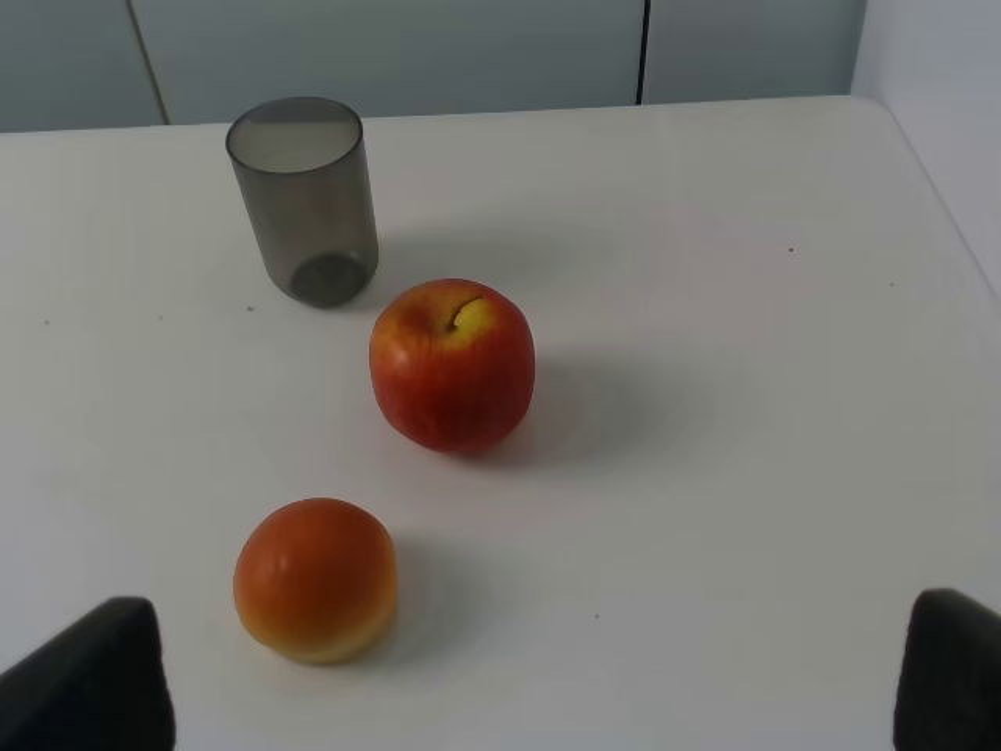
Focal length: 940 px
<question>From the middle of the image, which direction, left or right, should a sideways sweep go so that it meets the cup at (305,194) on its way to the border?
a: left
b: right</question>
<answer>a</answer>
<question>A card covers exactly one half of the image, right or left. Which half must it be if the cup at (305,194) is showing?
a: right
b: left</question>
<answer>a</answer>
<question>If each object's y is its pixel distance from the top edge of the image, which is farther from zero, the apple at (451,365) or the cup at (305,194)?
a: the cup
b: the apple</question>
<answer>b</answer>
